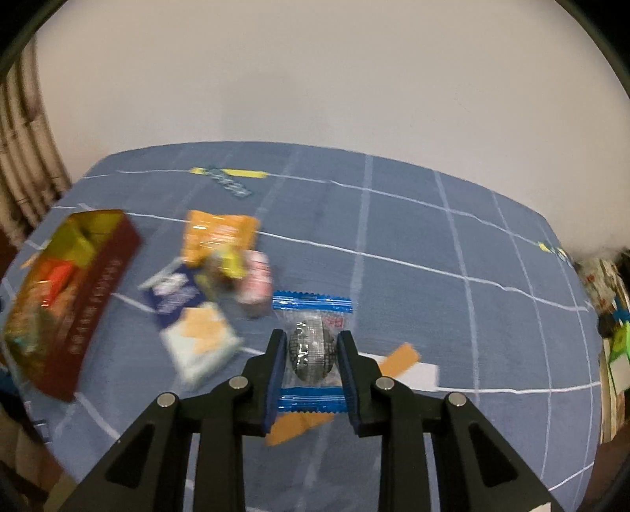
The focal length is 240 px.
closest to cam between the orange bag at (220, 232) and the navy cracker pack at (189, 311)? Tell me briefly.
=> That's the navy cracker pack.
